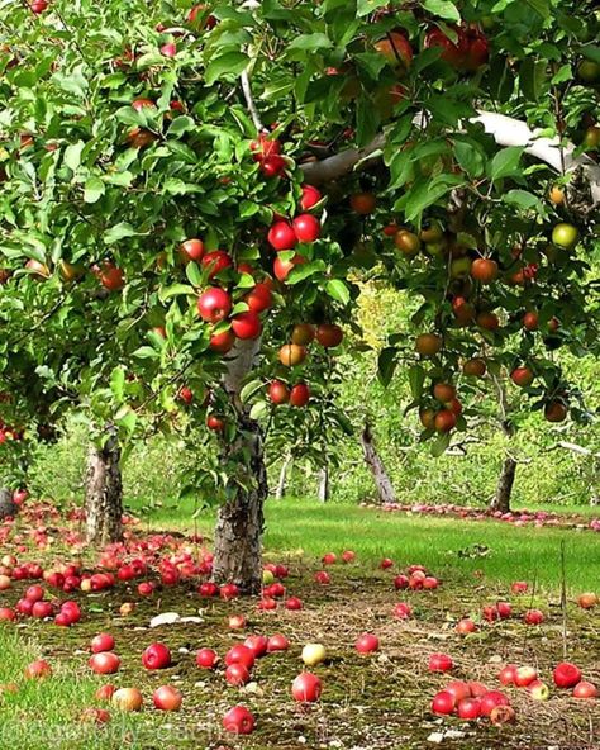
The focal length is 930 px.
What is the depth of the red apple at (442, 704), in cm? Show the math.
Opposite edges: (442, 690), (442, 716)
True span ≈ 10.4 cm
Apparent span = 716 − 690 = 26 px
Distance = focal length × true span / apparent span = 930 × 10.4 / 26 = 372.0 cm
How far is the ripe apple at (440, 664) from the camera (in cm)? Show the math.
Opposite edges: (427, 663), (453, 663)
True span ≈ 12.4 cm
Apparent span = 453 − 427 = 26 px
Distance = focal length × true span / apparent span = 930 × 12.4 / 26 = 443.5 cm
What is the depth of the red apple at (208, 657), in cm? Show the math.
Opposite edges: (195, 658), (218, 658)
True span ≈ 11.1 cm
Apparent span = 218 − 195 = 23 px
Distance = focal length × true span / apparent span = 930 × 11.1 / 23 = 448.8 cm
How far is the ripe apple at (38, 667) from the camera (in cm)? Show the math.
Opposite edges: (25, 670), (51, 670)
True span ≈ 11.7 cm
Apparent span = 51 − 25 = 26 px
Distance = focal length × true span / apparent span = 930 × 11.7 / 26 = 418.5 cm
